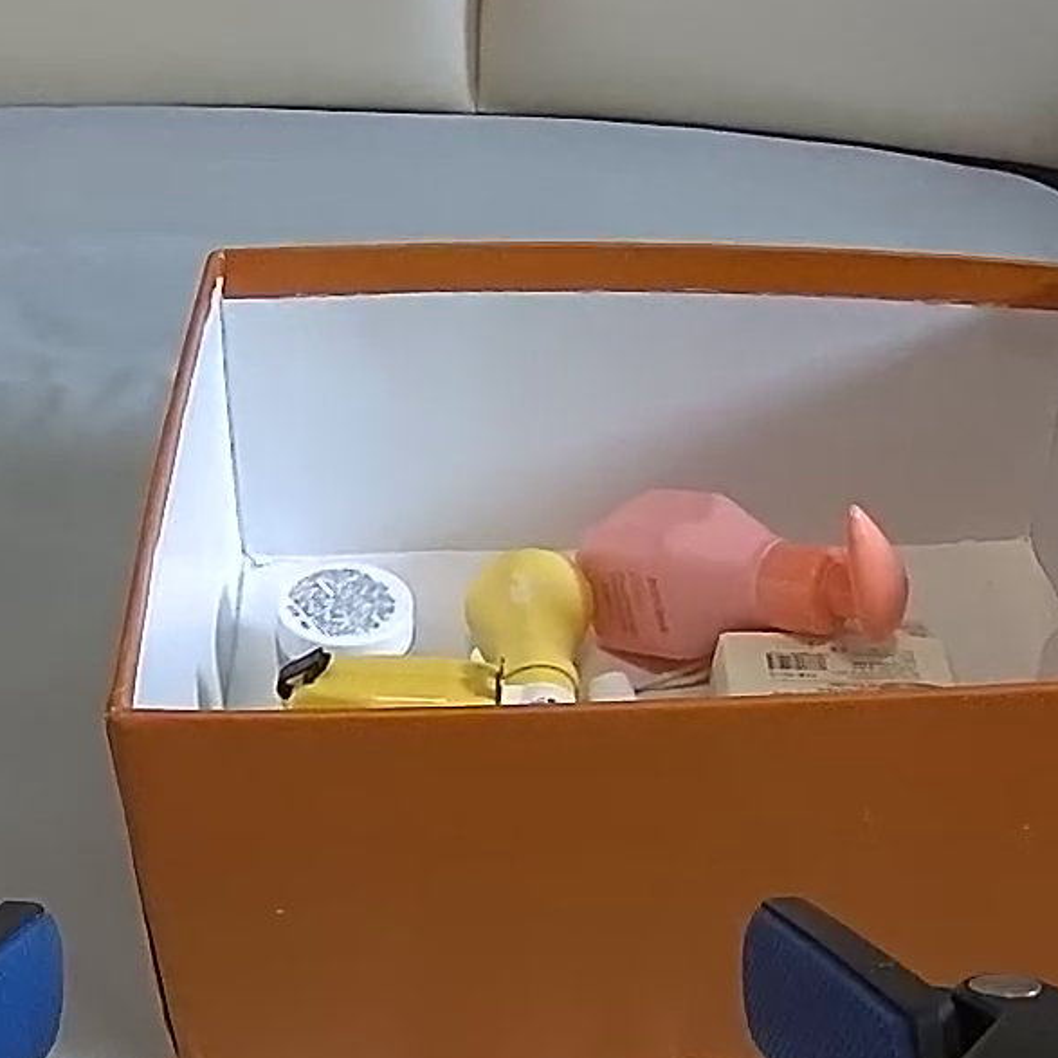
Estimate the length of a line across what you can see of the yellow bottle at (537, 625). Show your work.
True span ~ 3.5 cm
Edge pixels: (467, 625), (586, 625)
Span in the image = 586 - 467 = 119 px
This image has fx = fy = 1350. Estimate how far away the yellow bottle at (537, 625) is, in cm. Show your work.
Distance = focal length * true span / span in the image = 1350 * 3.5 / 119 = 39.7 cm
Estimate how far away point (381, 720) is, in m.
0.23
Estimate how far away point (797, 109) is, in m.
0.84
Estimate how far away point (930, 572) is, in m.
0.46
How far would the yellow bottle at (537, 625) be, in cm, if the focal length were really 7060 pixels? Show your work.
Distance = focal length * true span / span in the image = 7060 * 3.5 / 119 = 207.6 cm
